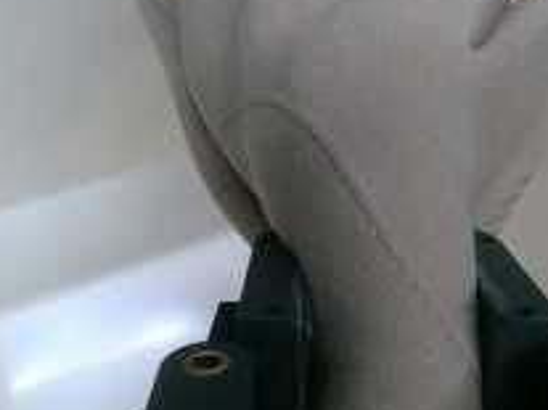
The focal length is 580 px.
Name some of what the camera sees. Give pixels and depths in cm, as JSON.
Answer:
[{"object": "glove", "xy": [385, 141], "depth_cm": 8.7}]

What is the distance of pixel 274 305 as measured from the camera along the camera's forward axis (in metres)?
0.080

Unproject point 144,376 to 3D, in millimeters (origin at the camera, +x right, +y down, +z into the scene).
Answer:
(-53, 72, 240)

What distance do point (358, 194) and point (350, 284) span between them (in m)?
0.014

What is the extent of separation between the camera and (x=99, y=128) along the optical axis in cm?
26.3

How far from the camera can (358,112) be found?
87 millimetres

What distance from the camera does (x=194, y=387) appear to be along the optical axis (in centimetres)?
6.8

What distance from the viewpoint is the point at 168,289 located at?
0.851ft

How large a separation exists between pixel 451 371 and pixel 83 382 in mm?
197

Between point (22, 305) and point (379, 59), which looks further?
point (22, 305)

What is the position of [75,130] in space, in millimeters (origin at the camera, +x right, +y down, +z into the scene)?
(-85, -32, 260)

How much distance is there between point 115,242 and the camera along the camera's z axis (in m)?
0.269

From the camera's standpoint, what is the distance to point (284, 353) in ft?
0.251

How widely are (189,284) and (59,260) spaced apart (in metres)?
0.058

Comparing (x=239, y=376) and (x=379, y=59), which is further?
(x=379, y=59)

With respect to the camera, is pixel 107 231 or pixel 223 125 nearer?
pixel 223 125

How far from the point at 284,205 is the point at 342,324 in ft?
0.071

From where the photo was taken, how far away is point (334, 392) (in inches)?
3.23
